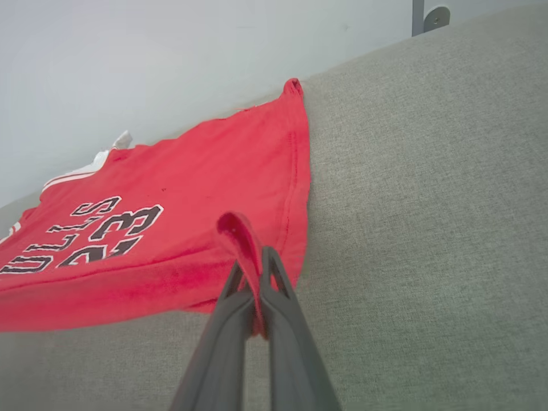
Of the two, pixel x=515, y=28 and pixel x=127, y=58, the farther is pixel x=127, y=58.
Of the two, pixel x=402, y=160 and pixel x=72, y=209, the farther is pixel x=72, y=209.
Of the two, pixel x=327, y=41 and pixel x=148, y=243, the farther is pixel x=327, y=41.
Along the camera's viewing axis, pixel x=470, y=68 is 26.8 centimeters out.
The Euclidean distance from pixel x=470, y=68 to pixel x=148, y=243 measures 33.6 centimeters.
